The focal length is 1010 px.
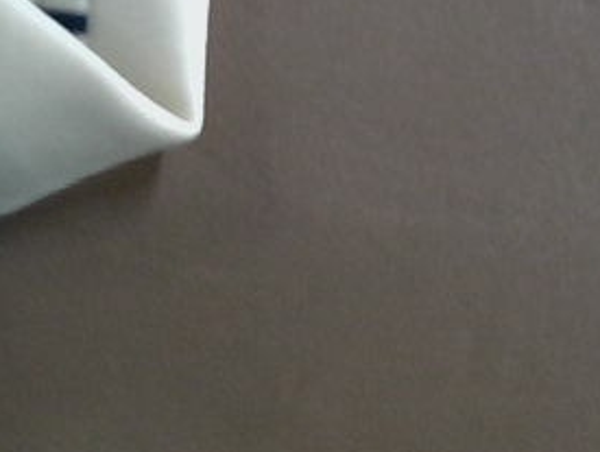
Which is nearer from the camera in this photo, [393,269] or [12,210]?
[12,210]

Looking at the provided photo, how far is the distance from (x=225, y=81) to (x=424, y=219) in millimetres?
46

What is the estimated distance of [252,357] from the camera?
0.614ft

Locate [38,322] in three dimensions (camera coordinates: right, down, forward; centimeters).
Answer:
(-4.5, 1.7, 17.6)

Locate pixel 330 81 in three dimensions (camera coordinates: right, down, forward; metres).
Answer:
(0.006, -0.027, 0.188)

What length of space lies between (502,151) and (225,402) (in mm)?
72

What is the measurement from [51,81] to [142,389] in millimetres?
58

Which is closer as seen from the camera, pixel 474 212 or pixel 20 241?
pixel 20 241

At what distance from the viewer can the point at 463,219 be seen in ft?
0.643

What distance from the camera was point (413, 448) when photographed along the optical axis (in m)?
0.197

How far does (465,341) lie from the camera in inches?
7.79

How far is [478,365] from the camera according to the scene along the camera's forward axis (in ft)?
0.653

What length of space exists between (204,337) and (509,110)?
74 millimetres

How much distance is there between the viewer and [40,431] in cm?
17.7

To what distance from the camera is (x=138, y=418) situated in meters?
0.182

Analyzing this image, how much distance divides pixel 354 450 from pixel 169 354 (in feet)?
0.133

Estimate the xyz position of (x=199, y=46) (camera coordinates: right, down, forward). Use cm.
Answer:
(-1.7, -3.0, 17.0)

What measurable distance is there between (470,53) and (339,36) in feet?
0.087

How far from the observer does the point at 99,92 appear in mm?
159

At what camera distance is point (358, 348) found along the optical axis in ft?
0.631
